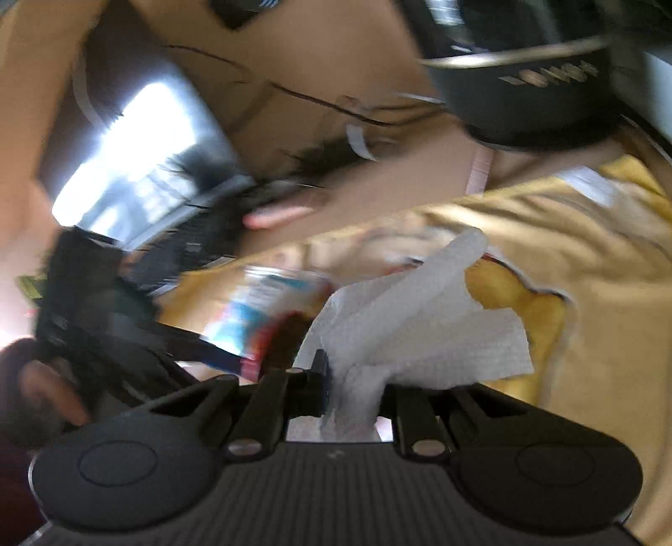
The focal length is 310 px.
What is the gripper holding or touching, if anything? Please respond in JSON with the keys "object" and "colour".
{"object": "crumpled paper-like material", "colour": "white"}
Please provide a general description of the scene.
A black gripper in the foreground has a crumpled piece of white, paper-like material between its jaws, above a surface partly covered by a yellowish cloth. Behind it are a colourful package, a black rounded appliance, some cables and a screen with a bright glare. Another black device is visible on the left, beside a person's hand.
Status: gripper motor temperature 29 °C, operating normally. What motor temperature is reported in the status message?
29 °C
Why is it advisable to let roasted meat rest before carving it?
Resting allows the juices to redistribute, so the meat loses less moisture when it is carved.
Compared with the black round appliance at (x=524, y=105), is the spot at (x=204, y=153) closer to the camera?
Nope
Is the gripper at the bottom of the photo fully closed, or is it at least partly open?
The gripper is partly open, with its jaws on either side of a piece of white material.
